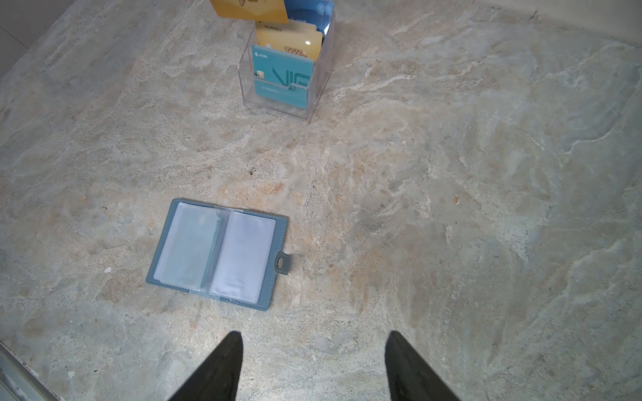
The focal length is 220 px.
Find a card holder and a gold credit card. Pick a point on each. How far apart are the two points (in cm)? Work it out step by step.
Card holder: pixel (219, 256), depth: about 27.3 cm
Gold credit card: pixel (297, 42), depth: about 29.2 cm
Difference in the image plane: about 27.3 cm
Depth difference = 29.2 - 27.3 = 1.9 cm
Straight-line distance = sqrt(difference in the image plane^2 + depth difference^2) = sqrt(27.3^2 + 1.9^2) = 27.4 cm
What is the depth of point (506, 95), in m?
0.307
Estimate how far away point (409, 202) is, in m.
0.279
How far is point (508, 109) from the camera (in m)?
0.301
